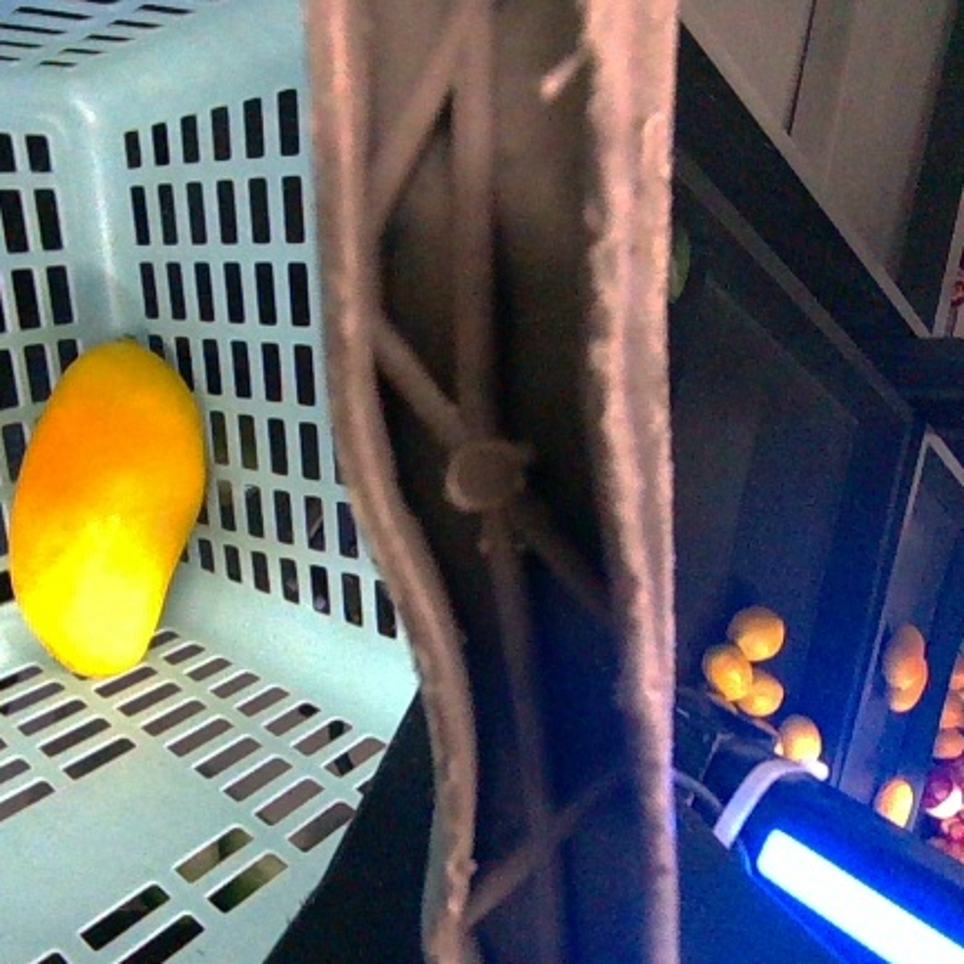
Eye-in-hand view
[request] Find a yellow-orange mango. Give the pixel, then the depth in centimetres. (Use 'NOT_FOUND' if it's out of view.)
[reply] (110,503), 28.5 cm
